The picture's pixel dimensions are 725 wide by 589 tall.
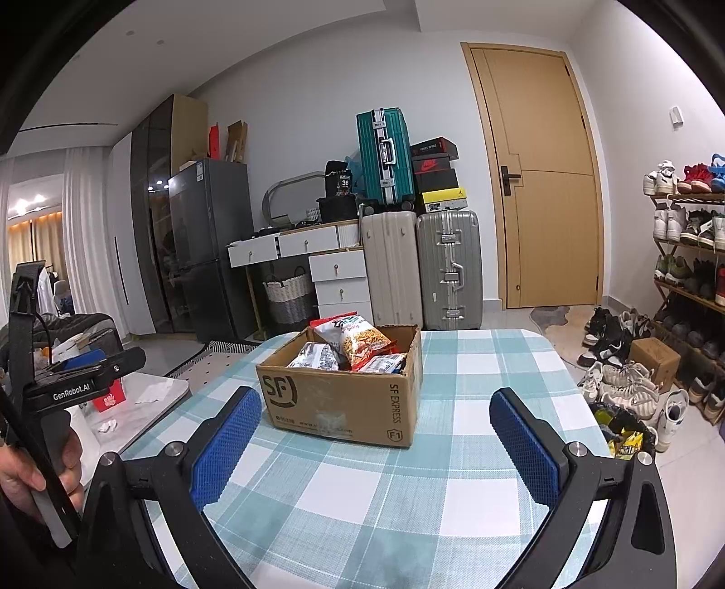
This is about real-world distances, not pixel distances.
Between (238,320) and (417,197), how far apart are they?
176.6cm

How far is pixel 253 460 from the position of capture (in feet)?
1.134

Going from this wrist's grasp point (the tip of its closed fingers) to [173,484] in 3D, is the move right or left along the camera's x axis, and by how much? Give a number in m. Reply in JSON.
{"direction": "left", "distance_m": 0.055}

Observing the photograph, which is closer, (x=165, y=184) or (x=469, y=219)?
(x=469, y=219)

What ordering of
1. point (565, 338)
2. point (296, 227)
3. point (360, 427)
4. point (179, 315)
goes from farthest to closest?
point (179, 315) → point (296, 227) → point (565, 338) → point (360, 427)

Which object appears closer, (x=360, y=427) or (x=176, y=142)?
(x=360, y=427)

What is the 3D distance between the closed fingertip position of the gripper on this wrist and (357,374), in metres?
0.207

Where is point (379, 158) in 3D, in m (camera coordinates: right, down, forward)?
(0.029, -1.020, 1.620)

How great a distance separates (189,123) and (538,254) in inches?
147.04

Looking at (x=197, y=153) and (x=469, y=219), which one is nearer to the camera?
(x=469, y=219)

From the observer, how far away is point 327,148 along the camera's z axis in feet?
6.861

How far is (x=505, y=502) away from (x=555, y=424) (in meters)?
0.159

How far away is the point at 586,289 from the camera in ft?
6.647

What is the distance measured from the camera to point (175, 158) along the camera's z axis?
1.925 meters

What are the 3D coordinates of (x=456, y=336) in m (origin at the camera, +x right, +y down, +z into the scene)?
(0.196, 0.055, 0.659)

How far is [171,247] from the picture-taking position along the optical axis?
2.234 metres

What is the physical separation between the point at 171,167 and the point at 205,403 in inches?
108.90

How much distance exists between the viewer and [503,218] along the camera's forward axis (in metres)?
2.023

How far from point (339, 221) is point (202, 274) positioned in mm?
1365

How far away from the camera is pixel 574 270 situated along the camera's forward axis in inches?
78.94

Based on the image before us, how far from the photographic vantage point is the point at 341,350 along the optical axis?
43.2 centimetres

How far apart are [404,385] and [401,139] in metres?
1.781

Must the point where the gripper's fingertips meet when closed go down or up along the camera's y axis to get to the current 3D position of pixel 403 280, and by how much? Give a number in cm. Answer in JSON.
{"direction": "up", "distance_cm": 25.5}

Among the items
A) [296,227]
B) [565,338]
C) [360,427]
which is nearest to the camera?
[360,427]

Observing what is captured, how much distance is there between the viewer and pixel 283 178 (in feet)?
7.395

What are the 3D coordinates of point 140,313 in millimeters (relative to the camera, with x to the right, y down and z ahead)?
(-3037, -7, 2649)

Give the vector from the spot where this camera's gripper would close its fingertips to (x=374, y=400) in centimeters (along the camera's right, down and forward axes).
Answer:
(-0.3, 7.0, 20.5)
